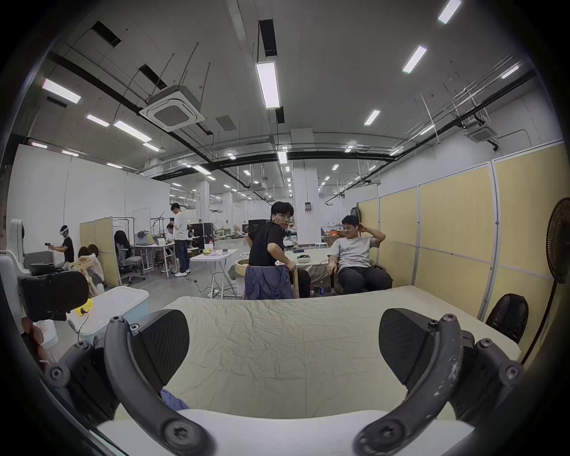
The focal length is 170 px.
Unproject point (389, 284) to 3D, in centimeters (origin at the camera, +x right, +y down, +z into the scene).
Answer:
(91.6, 48.8, 124.1)

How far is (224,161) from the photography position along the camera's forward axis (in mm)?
6293

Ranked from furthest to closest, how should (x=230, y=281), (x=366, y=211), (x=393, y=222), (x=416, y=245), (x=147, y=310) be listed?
(x=366, y=211) > (x=230, y=281) > (x=393, y=222) > (x=416, y=245) > (x=147, y=310)

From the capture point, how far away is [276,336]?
2.483 feet

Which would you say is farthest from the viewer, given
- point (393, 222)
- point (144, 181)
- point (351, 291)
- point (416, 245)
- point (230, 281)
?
point (144, 181)

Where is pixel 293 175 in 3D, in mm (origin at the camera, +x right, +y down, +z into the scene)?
(357, -2242, 6835)

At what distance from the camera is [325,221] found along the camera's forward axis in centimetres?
747.5

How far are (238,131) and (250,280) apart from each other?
696.6 centimetres

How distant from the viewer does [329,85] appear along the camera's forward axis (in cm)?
383.8

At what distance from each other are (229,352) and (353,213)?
3238 millimetres

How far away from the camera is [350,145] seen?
623.2 centimetres

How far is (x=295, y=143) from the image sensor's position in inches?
251.07

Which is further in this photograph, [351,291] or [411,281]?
[411,281]

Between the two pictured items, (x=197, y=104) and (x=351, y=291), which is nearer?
(x=351, y=291)

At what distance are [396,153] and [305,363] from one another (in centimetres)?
854.2

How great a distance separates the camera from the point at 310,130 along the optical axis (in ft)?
21.543

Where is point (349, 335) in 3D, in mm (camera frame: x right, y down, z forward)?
(328, 542, 703)

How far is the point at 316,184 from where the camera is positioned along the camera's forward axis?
22.171 ft

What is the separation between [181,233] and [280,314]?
327.3cm

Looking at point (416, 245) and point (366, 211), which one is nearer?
point (416, 245)

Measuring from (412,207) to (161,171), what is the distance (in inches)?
361.46

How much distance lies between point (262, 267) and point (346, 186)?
7.488 metres

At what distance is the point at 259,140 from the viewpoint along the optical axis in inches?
241.56
